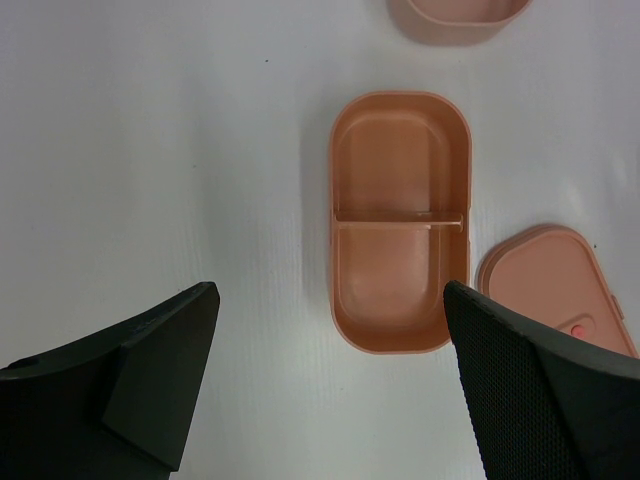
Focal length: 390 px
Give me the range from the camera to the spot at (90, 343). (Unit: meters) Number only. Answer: 0.089
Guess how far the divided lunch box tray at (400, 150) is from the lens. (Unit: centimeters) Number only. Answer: 31.3
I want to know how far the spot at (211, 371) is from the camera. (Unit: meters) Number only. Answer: 0.323
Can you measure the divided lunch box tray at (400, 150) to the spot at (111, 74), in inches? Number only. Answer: 9.2
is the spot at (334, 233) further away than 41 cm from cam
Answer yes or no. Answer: No
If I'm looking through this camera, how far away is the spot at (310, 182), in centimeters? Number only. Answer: 31.5
